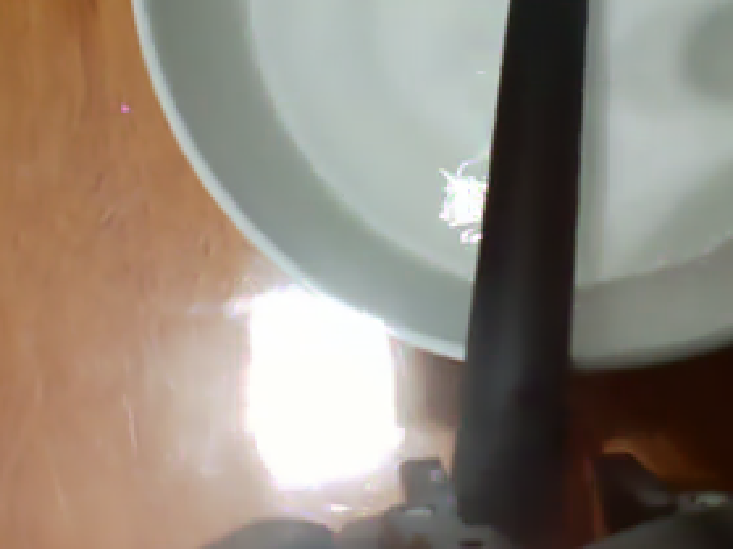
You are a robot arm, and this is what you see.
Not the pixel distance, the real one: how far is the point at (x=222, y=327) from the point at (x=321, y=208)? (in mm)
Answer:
64
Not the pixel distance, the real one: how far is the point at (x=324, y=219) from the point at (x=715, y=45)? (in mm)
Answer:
106
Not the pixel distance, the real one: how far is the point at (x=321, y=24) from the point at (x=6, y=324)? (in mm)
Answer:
124
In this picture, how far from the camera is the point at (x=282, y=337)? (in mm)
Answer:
324
